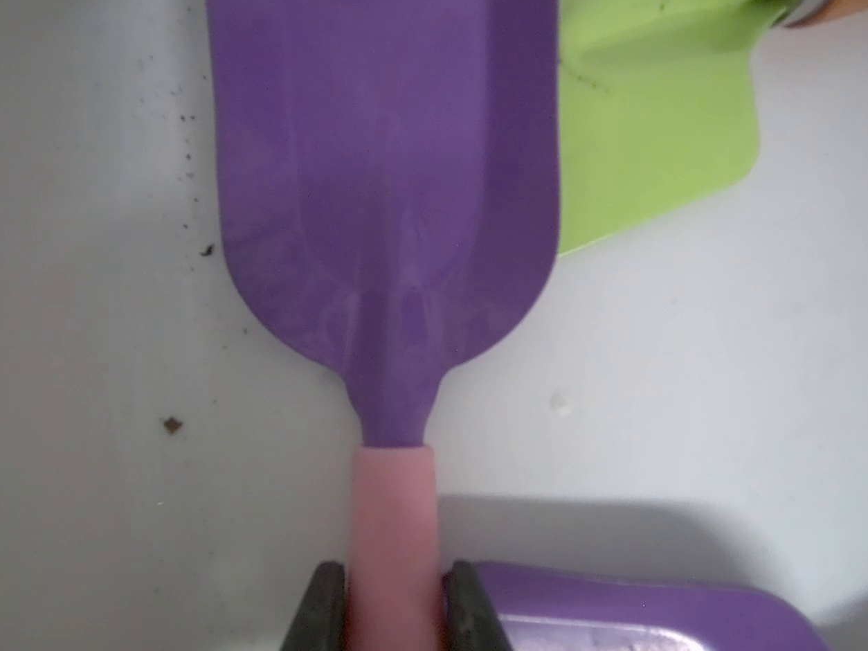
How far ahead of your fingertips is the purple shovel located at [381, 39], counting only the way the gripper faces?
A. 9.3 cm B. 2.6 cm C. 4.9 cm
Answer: C
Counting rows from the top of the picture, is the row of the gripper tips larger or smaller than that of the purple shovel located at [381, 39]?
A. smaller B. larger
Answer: B
